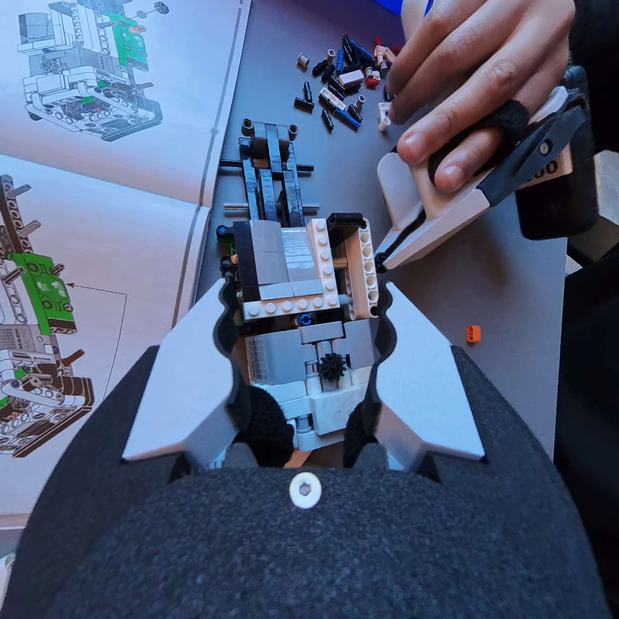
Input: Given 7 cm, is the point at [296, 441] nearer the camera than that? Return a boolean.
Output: false
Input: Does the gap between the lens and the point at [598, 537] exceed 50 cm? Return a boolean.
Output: false
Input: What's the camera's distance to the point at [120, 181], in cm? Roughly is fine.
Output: 16 cm from the camera.
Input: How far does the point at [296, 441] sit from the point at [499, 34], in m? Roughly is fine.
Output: Roughly 0.23 m.
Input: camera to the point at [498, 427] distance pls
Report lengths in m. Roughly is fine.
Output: About 0.07 m from the camera.
